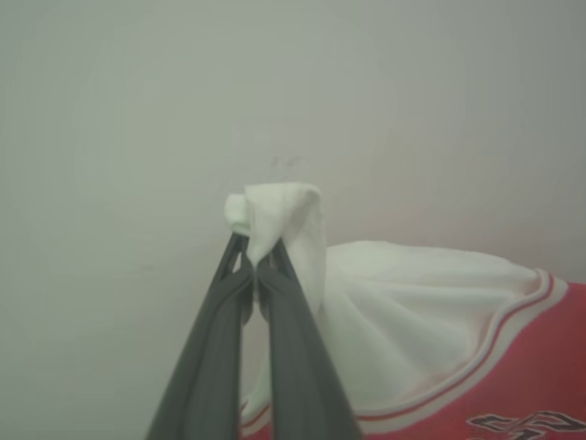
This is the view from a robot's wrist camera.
1. So how far away from us is the plain pale wall located at x=63, y=123 in this picture?
[A] 22 cm [B] 48 cm
A
2. distance from camera to the surface at x=510, y=22?
[A] 35 cm [B] 24 cm
B
3. Where along the depth axis is the surface at x=31, y=188, counting from the camera?
[A] 14 cm [B] 70 cm [C] 23 cm [D] 40 cm
C
4. Find out if the surface at x=373, y=188 is farther than 50 cm from the camera
[A] No [B] Yes
A
